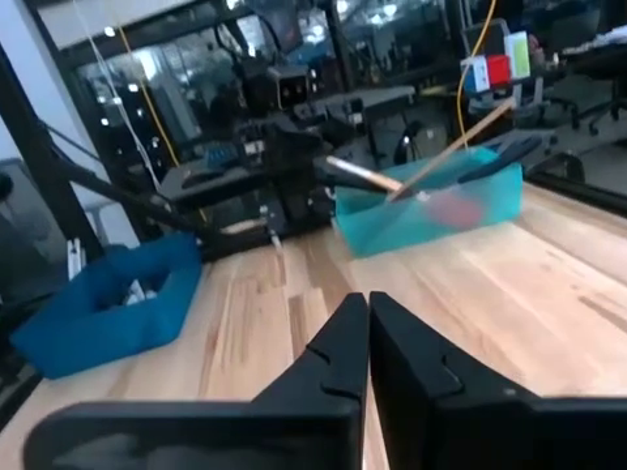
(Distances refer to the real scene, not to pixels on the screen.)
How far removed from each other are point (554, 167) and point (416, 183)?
21.1 cm

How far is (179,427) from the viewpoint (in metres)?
0.035

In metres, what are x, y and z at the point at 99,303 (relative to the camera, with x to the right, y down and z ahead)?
(-0.340, 0.110, 0.691)

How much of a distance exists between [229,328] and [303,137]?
25.5cm

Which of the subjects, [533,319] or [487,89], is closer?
[533,319]

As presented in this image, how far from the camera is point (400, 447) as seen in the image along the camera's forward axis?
0.075 meters

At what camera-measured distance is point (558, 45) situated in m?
2.431

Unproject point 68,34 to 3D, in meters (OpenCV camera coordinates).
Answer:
(-1.894, -1.554, 3.338)

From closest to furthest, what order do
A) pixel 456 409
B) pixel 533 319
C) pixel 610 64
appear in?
1. pixel 456 409
2. pixel 533 319
3. pixel 610 64

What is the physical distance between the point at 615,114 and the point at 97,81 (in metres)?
4.381

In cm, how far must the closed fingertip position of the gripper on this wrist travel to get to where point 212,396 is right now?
34.4

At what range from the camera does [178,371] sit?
46.4 cm

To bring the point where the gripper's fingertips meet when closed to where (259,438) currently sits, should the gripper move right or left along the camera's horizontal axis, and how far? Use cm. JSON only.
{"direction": "left", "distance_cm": 2.0}

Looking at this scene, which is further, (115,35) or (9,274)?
(115,35)

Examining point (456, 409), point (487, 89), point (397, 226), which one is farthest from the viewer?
point (487, 89)

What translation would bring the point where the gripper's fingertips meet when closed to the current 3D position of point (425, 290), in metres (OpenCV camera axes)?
(0.109, 0.044, 0.358)

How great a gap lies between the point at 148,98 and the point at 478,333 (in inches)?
152.74

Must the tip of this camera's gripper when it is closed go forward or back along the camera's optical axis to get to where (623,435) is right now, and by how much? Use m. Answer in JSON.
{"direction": "back", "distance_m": 0.074}

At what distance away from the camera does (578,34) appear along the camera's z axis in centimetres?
248.9

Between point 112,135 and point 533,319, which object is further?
point 112,135

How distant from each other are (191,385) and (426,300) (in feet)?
0.843

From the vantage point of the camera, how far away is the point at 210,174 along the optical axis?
1.199m

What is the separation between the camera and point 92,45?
3.468 m

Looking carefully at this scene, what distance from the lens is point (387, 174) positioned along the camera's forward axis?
2.429ft

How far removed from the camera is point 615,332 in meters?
0.322

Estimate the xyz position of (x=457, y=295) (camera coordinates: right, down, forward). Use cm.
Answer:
(15.1, 6.4, 43.6)

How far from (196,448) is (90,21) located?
13.353ft
